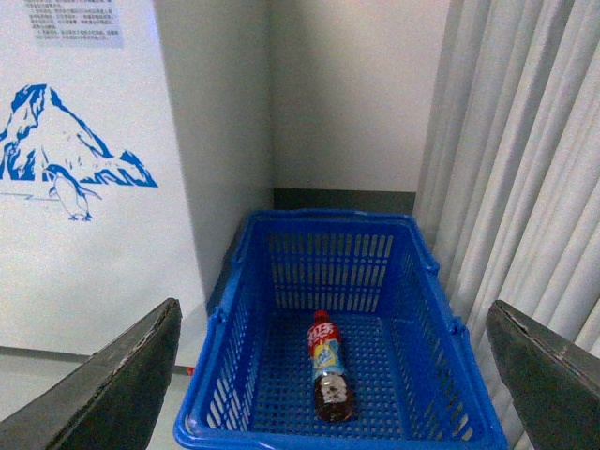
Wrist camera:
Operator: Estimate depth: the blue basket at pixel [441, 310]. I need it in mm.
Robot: 484 mm
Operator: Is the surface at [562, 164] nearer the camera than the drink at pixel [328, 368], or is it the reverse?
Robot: the surface at [562, 164]
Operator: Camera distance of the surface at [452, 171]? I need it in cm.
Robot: 72.1 cm
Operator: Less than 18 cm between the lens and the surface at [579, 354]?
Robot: yes
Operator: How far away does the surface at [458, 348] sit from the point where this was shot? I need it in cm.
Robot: 43.3 cm
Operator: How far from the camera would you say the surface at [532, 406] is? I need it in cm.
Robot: 8.3 cm
